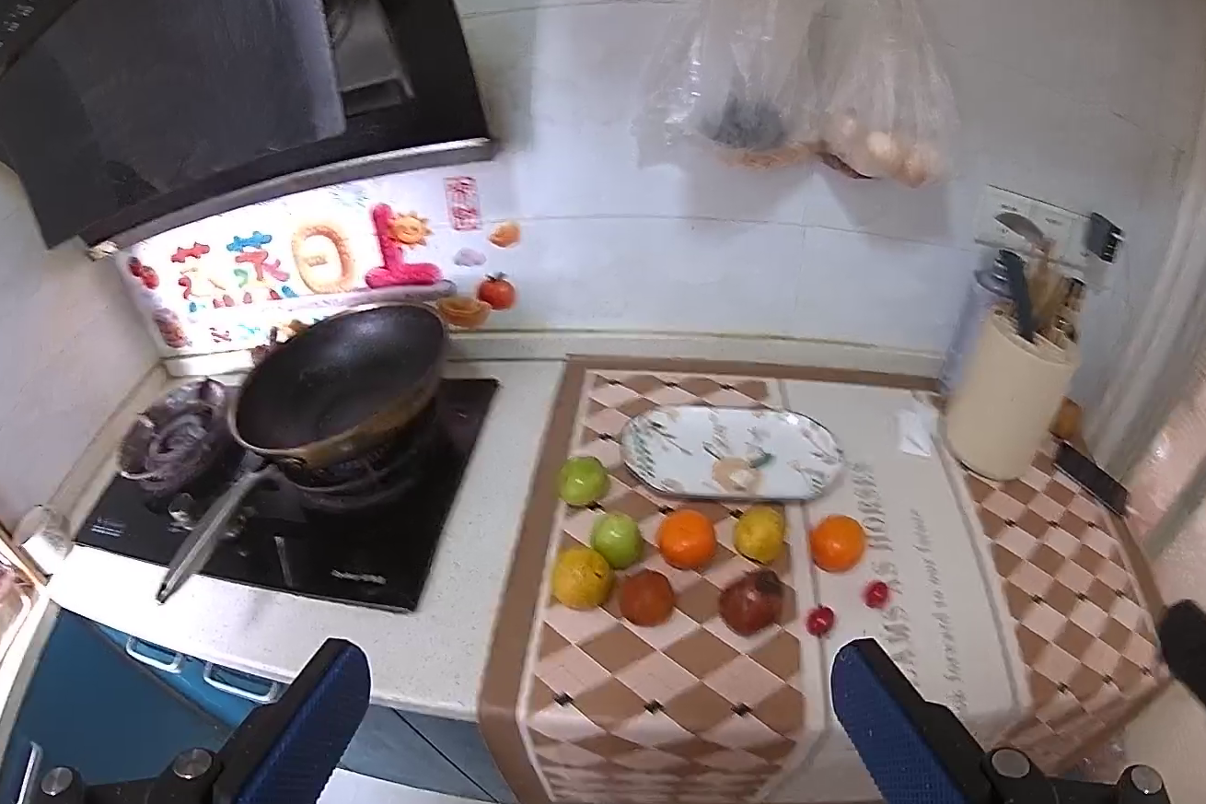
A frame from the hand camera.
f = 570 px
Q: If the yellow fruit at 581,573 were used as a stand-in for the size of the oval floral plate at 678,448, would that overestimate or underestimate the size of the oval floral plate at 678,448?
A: underestimate
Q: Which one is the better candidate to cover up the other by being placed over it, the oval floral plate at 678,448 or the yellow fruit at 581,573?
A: the oval floral plate
